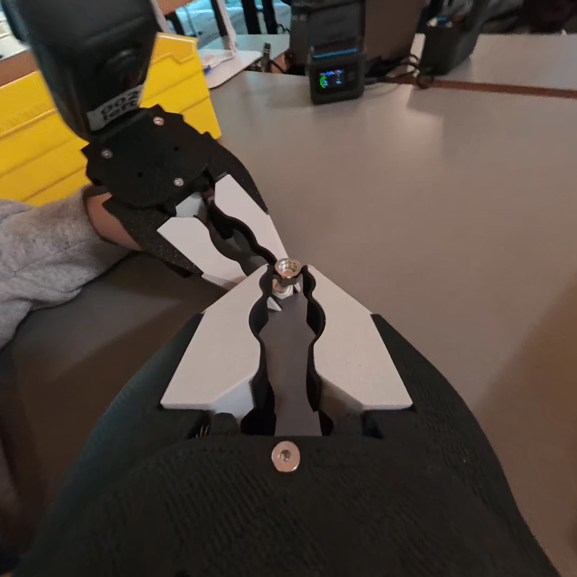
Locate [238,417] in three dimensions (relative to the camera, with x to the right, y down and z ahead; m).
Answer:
(-0.015, 0.039, 0.073)

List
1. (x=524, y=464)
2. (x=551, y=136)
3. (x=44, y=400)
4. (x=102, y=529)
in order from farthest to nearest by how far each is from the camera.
(x=551, y=136) > (x=44, y=400) > (x=524, y=464) > (x=102, y=529)

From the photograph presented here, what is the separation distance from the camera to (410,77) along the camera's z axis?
0.354 metres

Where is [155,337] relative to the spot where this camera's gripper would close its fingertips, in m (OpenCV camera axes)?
(-0.112, 0.055, 0.051)

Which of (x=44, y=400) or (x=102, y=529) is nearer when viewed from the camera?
(x=102, y=529)

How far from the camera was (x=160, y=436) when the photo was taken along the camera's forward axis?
0.188ft

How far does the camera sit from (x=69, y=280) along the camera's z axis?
0.719 ft

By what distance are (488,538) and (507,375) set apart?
0.485 feet

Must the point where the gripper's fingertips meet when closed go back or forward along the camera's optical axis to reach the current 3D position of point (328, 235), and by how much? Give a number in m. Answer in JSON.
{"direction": "forward", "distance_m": 0.076}

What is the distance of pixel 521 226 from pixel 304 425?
0.759 ft

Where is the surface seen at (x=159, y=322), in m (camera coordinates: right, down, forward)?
(-0.113, 0.029, 0.212)

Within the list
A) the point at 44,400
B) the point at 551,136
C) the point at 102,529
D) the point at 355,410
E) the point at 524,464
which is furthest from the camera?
the point at 551,136

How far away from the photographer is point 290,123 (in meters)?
0.350

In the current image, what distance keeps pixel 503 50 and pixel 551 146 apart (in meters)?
0.236

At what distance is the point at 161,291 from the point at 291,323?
0.431 feet

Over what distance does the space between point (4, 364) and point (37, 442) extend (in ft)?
0.310

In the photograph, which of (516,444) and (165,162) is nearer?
(516,444)

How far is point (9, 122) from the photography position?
0.335m

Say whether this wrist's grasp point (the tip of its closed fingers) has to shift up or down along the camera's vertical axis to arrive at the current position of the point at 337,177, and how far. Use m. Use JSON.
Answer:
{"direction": "up", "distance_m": 0.110}

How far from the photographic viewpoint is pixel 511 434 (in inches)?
5.24

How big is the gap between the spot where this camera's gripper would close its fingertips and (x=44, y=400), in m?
0.222

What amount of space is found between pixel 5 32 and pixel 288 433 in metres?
1.034

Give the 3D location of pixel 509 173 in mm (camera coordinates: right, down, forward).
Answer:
(209, -109, 229)

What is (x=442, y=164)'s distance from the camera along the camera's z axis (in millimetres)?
251

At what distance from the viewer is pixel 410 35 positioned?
1.258ft

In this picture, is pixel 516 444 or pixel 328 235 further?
pixel 328 235

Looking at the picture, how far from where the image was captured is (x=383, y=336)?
8.5cm
